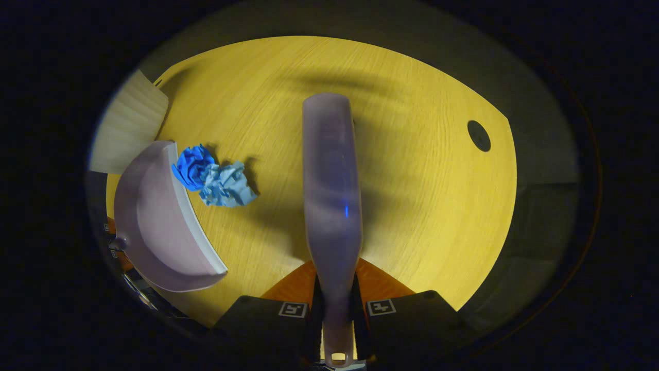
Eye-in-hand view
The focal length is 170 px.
Q1. How far back from the lens is the spot at (257,237), in cm?
A1. Somewhere near 15.4 cm.

Q2. Which is farther away in this picture, the table at (412,155) or the spot at (370,288)?
A2. That would be the table at (412,155).

Q3. Length of the straight line joining the table at (412,155) and the spot at (370,288), in cm?
A3. Best guess: 14.2 cm.

